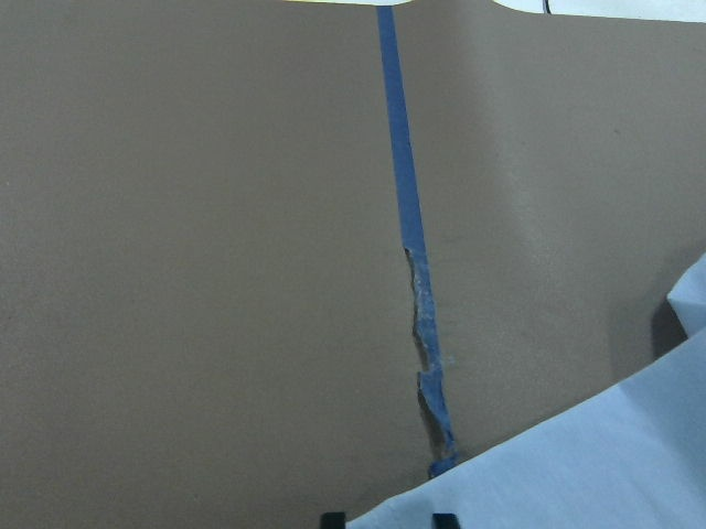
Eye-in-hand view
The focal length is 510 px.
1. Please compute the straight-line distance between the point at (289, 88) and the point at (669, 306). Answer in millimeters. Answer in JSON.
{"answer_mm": 216}
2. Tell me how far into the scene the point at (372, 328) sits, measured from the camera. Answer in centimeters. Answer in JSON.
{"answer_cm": 20.3}
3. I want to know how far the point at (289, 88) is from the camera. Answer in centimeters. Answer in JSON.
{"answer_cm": 28.4}
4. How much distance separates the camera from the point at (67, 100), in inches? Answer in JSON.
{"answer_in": 10.5}
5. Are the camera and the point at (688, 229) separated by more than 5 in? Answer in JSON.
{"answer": true}
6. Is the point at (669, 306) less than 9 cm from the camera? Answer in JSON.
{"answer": false}
